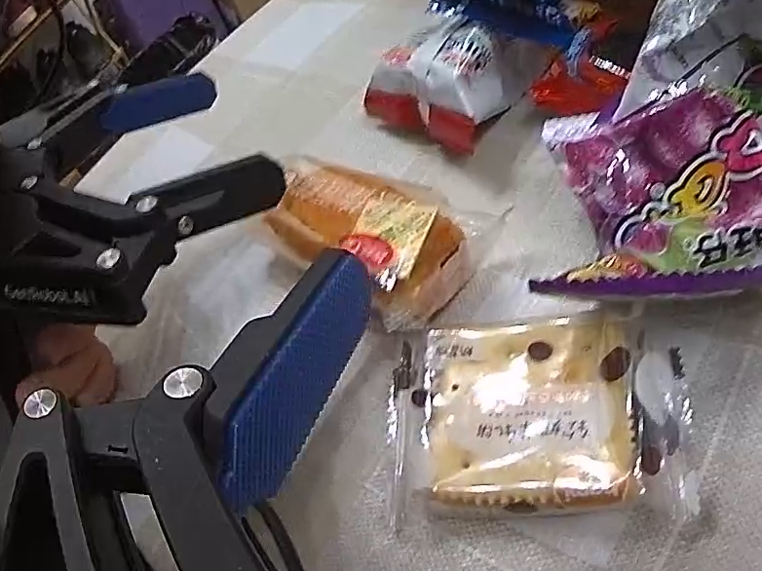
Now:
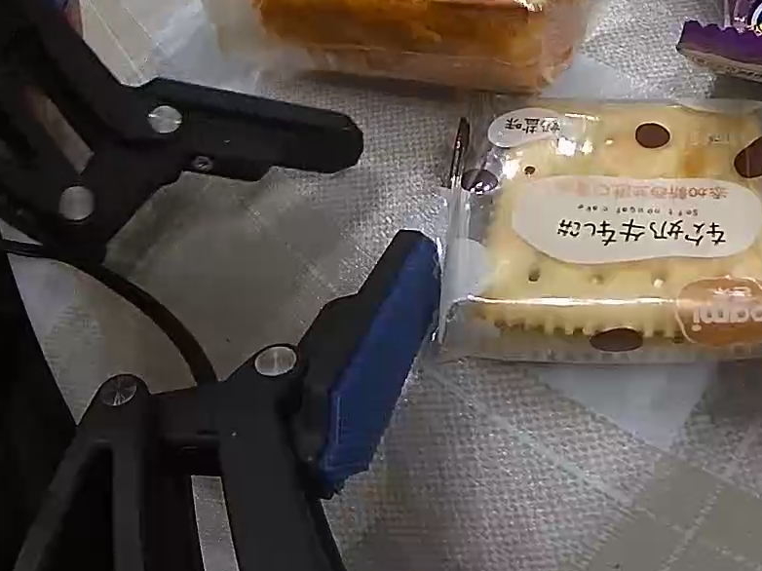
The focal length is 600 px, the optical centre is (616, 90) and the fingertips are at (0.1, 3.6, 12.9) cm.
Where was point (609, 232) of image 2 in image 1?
[511, 432]
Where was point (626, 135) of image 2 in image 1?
[521, 353]
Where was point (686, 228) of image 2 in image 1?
[563, 425]
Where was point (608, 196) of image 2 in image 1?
[509, 404]
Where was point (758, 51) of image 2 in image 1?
[593, 287]
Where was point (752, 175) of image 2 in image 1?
[612, 378]
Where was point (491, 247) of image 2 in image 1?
[433, 449]
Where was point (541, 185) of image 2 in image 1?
[463, 399]
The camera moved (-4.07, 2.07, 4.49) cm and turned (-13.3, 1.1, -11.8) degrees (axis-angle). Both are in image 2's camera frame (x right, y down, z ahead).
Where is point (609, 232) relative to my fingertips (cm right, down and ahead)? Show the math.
In image 1: (511, 432)
Lens distortion: too large to triangulate
Depth by eye: about 11.2 cm
Right of the camera = (x - centre x) * depth / focal length = (609 - 616) * 11.2 / 600 = -0.1 cm
Down from the camera = (y - centre y) * depth / focal length = (232 - 90) * 11.2 / 600 = 2.7 cm
Offset = (right, down, depth) - fingertips = (-0.1, 2.7, 11.2) - (0.1, 3.6, 12.9) = (-0.2, -0.9, -1.7) cm
Is that point where the fingertips would close? maybe
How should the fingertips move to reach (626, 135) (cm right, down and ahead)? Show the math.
In image 1: (521, 353)
Lens distortion: noticeable, but triangulation still works here
Without the rotation = (521, 353) rotated by (13.3, -1.1, 11.8) degrees = (481, 177)
Disparity in x = 481 - 626 = -145 px
Pixels from centre = 481 - 616 = -135 px
Depth = (focal length * move right - pixels from centre * move ahead) / disparity = (600 * (-4.07) - (-135) * 4.49) / (-145) = (-2442 - (-606.15)) / (-145) = -1835.85 / (-145) = 12.7 cm
Right of the camera = (x - centre x) * depth / focal length = (626 - 616) * 12.7 / 600 = 0.2 cm
Down from the camera = (y - centre y) * depth / focal length = (135 - 90) * 12.7 / 600 = 1.0 cm
Offset = (right, down, depth) - fingertips = (0.2, 1.0, 12.7) - (0.1, 3.6, 12.9) = (0.1, -2.6, -0.2) cm
Is that point where the fingertips would close? no
